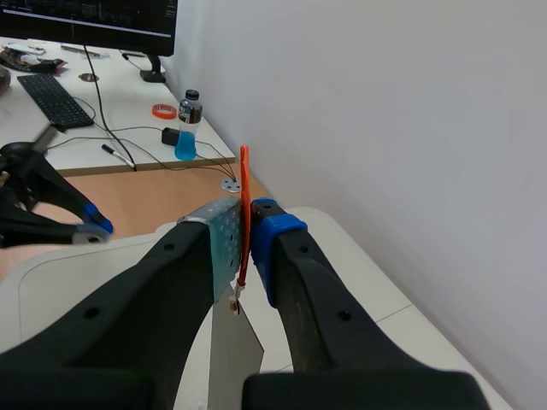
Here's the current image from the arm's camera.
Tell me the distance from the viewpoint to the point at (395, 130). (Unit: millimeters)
The depth is 682mm.
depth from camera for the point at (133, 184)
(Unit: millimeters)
The depth is 926mm.
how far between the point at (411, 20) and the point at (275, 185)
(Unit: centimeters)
Around 56.9cm.
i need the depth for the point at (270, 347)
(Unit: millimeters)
About 437mm from the camera.
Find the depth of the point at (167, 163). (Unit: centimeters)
Looks like 103.7cm.
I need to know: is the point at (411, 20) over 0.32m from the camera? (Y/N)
Y.
